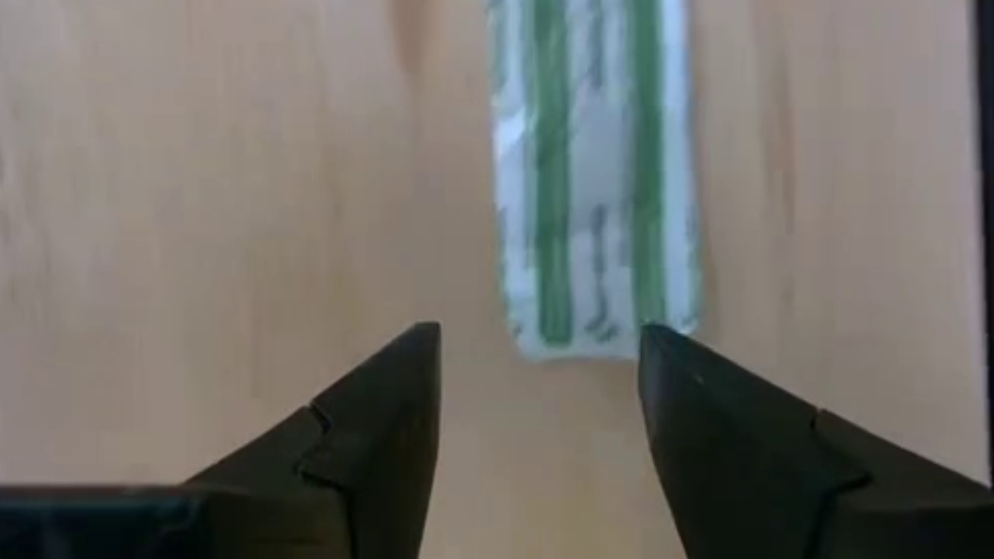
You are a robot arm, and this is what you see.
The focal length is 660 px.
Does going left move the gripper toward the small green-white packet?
No.
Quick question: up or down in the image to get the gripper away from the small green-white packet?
down
